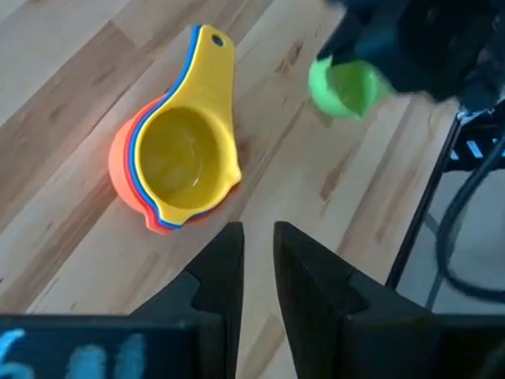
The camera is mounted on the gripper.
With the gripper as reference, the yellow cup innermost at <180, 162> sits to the left.
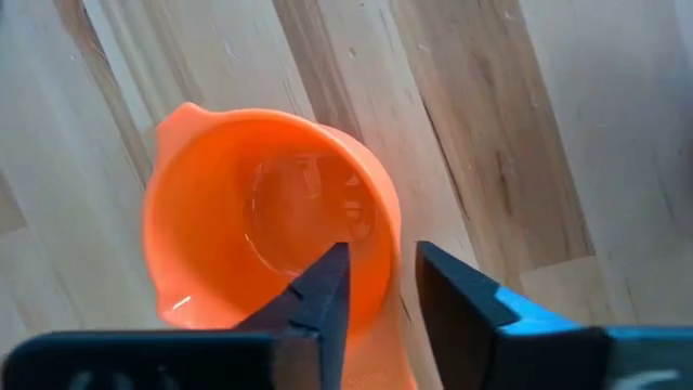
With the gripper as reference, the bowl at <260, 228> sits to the left.
